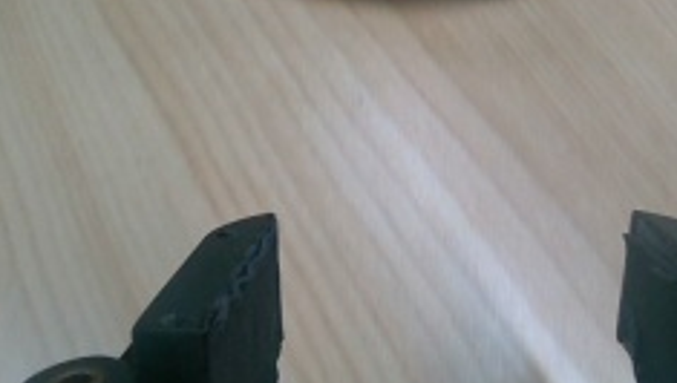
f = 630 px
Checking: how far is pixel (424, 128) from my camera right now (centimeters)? Approximately 16.9 centimeters
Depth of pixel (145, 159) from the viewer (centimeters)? Approximately 17.4 centimeters
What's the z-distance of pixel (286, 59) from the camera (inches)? Approximately 7.3 inches
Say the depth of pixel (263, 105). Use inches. Approximately 7.0 inches
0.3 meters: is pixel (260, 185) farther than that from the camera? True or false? False
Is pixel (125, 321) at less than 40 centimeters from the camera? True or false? True
